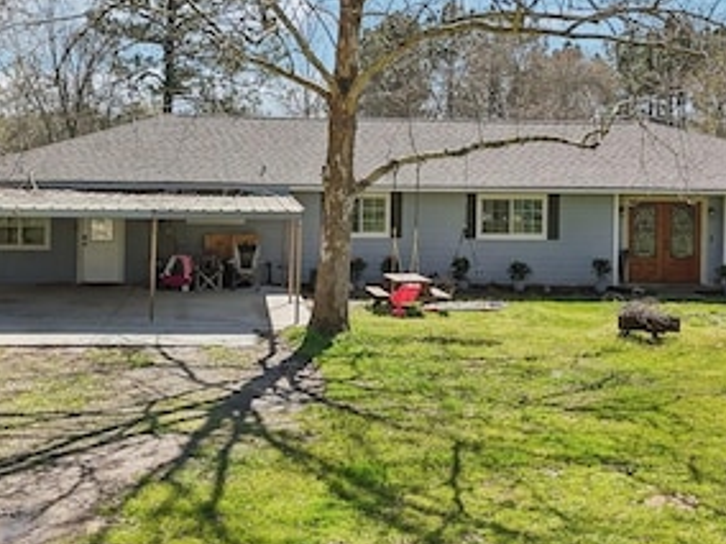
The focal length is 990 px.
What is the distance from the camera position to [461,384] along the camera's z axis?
10.9 meters

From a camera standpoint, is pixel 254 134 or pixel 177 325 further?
pixel 254 134

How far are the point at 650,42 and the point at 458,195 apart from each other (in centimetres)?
803

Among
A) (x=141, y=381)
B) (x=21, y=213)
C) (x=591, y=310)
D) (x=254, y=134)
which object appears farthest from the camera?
(x=254, y=134)

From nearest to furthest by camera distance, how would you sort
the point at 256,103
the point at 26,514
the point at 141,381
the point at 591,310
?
1. the point at 26,514
2. the point at 141,381
3. the point at 591,310
4. the point at 256,103

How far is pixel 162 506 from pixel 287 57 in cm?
752

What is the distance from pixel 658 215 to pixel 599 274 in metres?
1.80

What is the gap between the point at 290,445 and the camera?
839cm

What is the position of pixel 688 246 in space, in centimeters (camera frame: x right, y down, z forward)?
(634, -55, 2014)

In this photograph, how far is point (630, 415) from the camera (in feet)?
31.9

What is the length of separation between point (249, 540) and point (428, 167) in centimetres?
1369

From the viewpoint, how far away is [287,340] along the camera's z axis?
13115 millimetres

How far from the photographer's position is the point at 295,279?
15.6 meters

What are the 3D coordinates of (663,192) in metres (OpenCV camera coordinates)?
(5.58, -1.52, 19.08)

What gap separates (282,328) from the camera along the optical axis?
14084 mm

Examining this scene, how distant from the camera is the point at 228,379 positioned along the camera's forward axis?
10.9m

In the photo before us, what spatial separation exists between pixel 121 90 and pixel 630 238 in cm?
1912

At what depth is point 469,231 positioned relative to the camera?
62.9ft

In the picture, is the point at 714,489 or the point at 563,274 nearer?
the point at 714,489

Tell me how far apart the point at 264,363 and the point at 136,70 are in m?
20.1

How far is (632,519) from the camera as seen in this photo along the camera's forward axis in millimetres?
6787

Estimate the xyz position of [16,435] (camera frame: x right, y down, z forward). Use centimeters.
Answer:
(-294, 138, 839)

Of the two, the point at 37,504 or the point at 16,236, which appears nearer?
the point at 37,504
